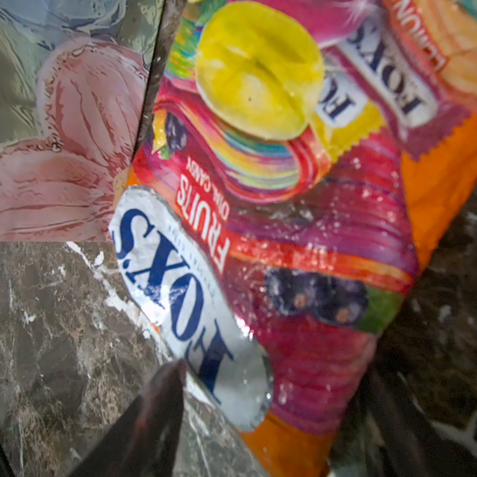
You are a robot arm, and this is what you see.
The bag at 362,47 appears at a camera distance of 7.1 cm.
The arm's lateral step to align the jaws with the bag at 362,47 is 2.2 cm to the right.
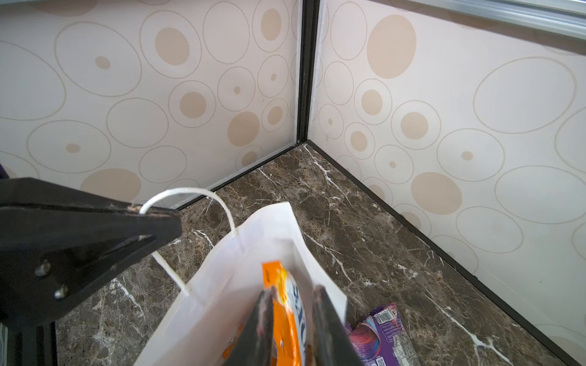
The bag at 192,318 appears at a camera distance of 18.9 cm.
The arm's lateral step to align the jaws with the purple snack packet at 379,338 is 15.1 cm to the right.
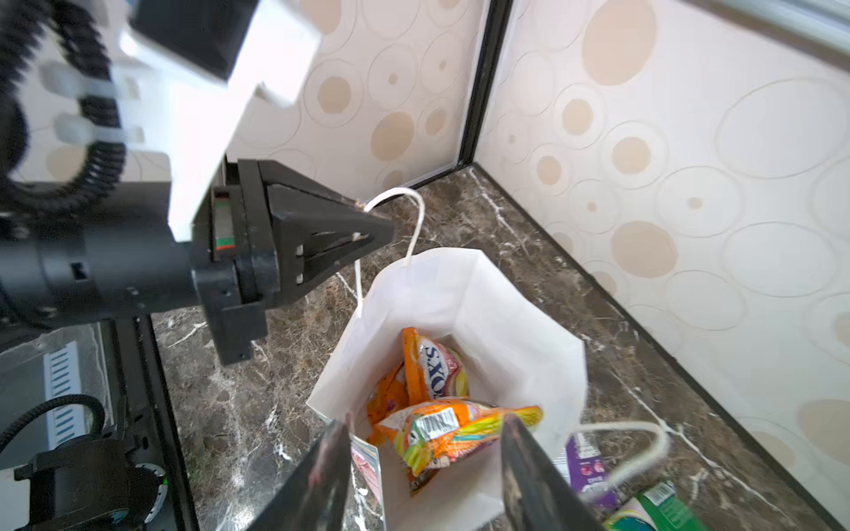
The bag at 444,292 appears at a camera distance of 33.9 cm.
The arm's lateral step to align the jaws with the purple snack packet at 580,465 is 21.4 cm to the right.
